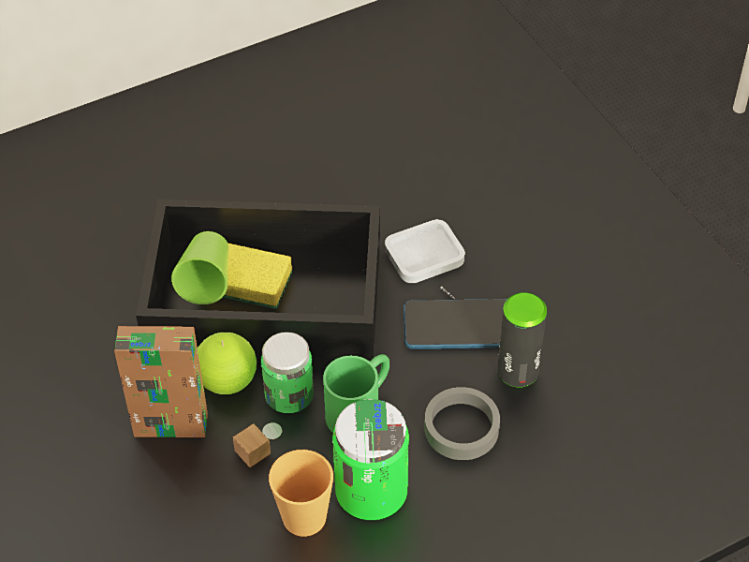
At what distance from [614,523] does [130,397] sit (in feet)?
1.96

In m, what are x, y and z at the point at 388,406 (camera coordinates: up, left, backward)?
(-0.144, -0.016, -1.730)

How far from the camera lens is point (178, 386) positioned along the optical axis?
1.78m

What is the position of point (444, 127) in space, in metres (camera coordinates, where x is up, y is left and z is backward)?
(0.226, -0.103, -2.214)

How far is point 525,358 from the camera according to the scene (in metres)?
1.86

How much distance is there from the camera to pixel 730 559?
8.941 ft

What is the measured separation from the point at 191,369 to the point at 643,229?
69.6 centimetres

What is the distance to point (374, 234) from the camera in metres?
1.98

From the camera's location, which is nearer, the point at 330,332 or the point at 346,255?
the point at 330,332

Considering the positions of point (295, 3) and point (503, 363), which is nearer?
point (503, 363)

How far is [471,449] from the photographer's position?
6.000ft

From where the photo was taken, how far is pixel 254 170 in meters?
2.16

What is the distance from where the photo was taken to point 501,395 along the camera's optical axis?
6.257ft

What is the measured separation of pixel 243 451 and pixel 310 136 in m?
0.57

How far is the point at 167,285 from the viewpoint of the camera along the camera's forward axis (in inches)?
79.59

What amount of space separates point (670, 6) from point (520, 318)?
6.865 ft

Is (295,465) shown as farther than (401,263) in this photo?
No
